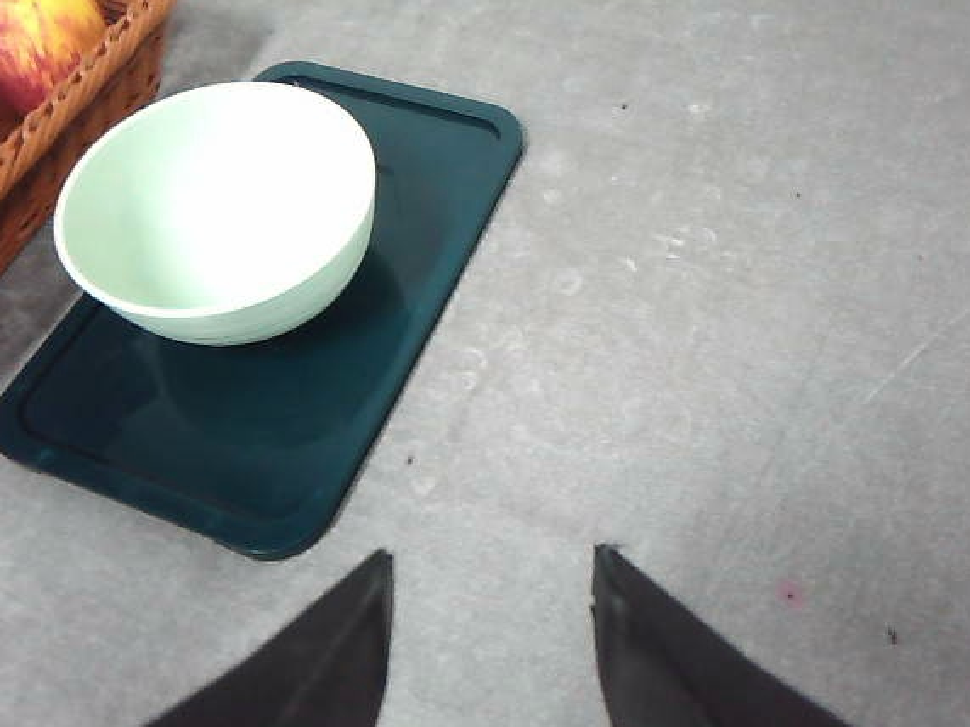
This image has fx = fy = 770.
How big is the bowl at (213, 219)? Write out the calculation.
Actual span ≈ 12.3 cm
Opposite edges: (55, 213), (372, 213)
Apparent span = 372 - 55 = 317 px
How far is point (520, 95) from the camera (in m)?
0.438
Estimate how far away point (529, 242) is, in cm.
38.4
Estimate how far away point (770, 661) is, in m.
0.281
